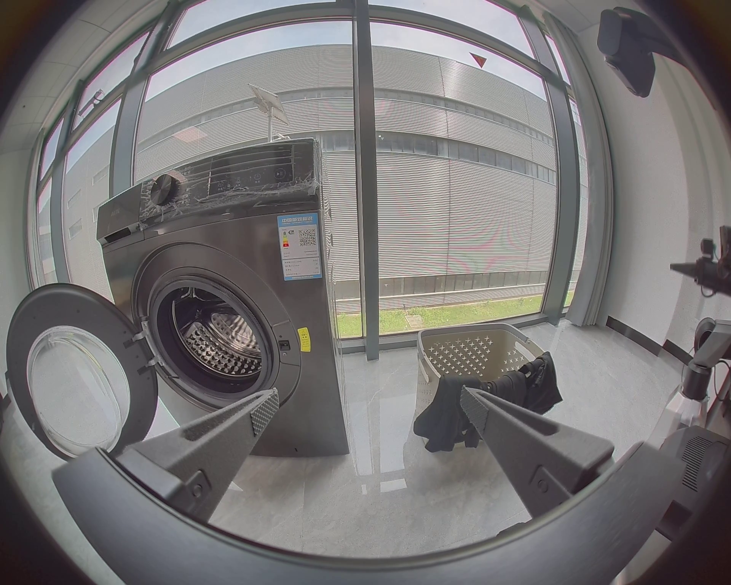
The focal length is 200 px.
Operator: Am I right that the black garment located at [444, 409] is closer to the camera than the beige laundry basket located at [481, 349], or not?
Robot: Yes.
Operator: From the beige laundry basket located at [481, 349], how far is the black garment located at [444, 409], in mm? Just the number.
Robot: 378
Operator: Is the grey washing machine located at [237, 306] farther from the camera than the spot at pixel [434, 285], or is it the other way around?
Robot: spot at pixel [434, 285]
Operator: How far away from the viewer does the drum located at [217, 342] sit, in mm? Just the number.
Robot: 532
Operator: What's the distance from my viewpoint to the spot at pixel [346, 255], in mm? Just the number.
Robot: 968
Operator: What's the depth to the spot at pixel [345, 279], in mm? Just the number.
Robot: 1010
